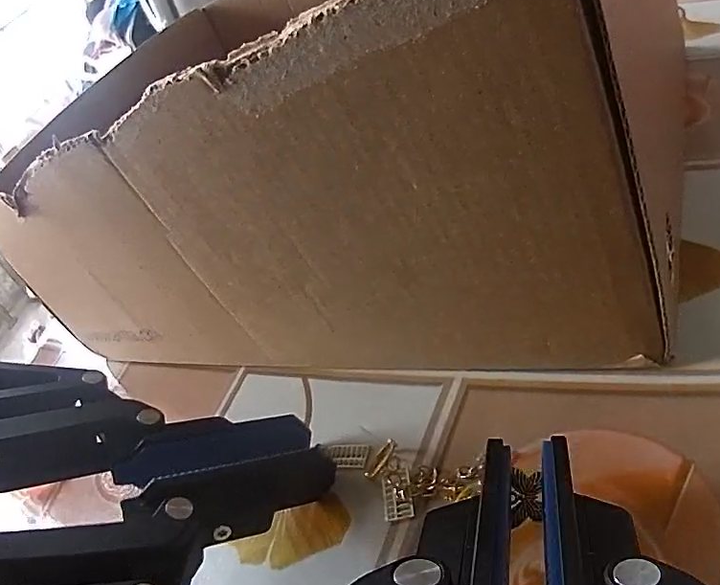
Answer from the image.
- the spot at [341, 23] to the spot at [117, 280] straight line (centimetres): 15
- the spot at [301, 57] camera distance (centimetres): 11
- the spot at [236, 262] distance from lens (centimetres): 17
